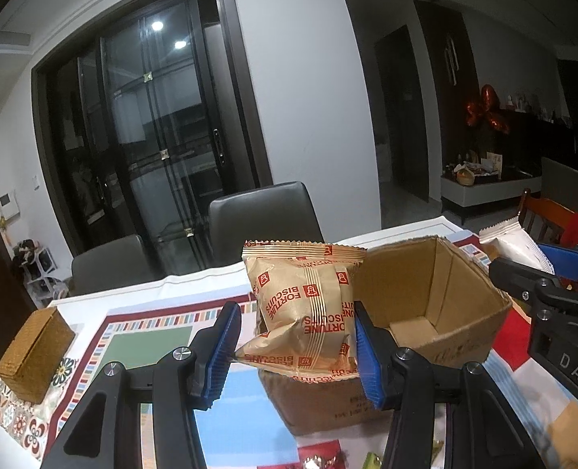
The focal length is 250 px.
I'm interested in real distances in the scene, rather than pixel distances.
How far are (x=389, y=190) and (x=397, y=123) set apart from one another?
927 millimetres

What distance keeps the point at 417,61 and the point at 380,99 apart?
1.118 meters

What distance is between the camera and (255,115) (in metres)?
1.154

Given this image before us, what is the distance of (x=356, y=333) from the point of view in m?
0.091

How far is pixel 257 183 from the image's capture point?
52.10 inches

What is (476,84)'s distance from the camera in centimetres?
168.3

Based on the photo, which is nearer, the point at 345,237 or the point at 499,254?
the point at 499,254

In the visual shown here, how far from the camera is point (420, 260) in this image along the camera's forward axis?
290 mm

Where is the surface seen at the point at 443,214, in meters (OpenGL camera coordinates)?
(1.588, 0.224, -2.208)

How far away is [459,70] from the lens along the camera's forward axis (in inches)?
63.90

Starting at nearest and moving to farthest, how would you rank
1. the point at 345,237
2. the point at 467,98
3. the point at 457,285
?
the point at 457,285 < the point at 345,237 < the point at 467,98

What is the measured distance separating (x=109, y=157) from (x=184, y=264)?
90.5 centimetres

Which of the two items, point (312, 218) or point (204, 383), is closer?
point (204, 383)

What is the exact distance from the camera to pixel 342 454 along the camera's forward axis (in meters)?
0.185

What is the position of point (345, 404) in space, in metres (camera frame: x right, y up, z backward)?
(0.050, -0.152, -0.181)

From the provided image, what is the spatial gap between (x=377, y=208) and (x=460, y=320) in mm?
1244

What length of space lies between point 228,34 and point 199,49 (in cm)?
19.0

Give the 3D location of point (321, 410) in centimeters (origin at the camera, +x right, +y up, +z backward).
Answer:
(2.9, -15.8, -18.3)

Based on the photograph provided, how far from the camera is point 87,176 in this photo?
148.6 centimetres

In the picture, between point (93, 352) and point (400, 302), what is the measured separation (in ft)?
2.048

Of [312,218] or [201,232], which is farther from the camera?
[201,232]

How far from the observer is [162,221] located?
144.8 cm

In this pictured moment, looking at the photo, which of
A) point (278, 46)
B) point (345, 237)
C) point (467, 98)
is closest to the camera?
point (278, 46)
